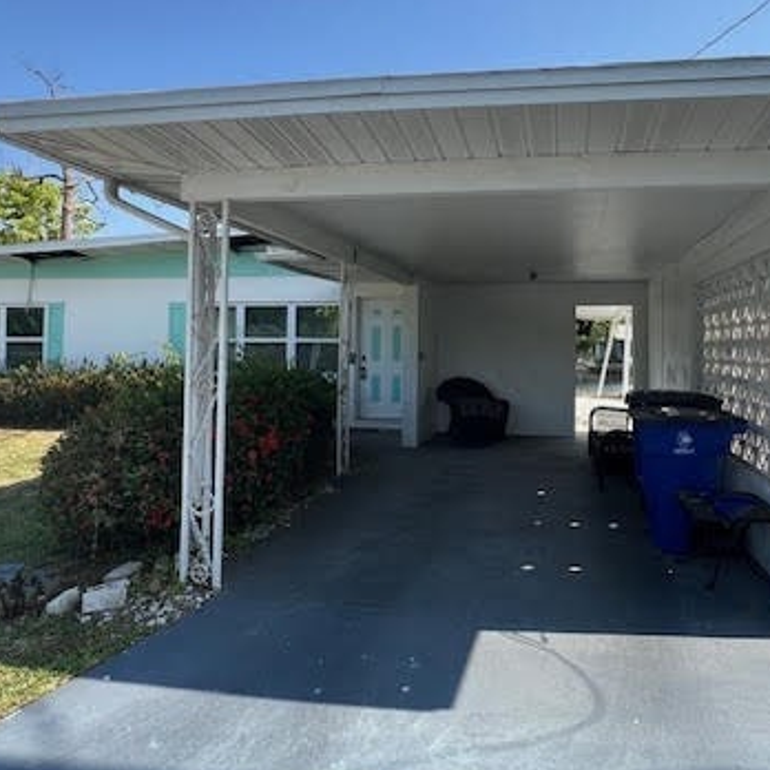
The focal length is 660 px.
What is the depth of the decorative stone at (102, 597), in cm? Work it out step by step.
Opposite edges: (81, 602), (128, 594)
True size ≈ 28.5 cm
Size in the image = sqrt((128 - 81)^2 + (602 - 594)^2) = 48 px
Depth = focal length * true size / size in the image = 660 * 28.5 / 48 = 391.9 cm
